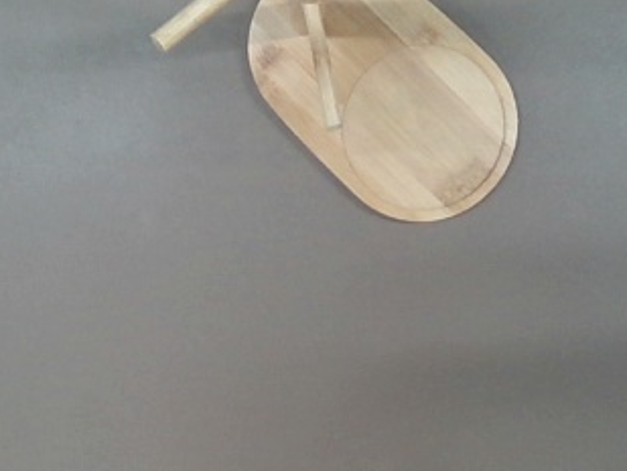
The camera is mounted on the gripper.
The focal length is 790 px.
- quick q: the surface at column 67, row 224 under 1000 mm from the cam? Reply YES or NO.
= YES
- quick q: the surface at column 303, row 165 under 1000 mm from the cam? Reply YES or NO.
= YES
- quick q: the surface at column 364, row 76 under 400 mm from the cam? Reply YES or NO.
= NO
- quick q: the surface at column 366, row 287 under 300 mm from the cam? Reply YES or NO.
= NO
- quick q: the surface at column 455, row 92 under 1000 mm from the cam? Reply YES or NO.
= YES
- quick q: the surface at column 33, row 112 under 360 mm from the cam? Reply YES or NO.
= NO
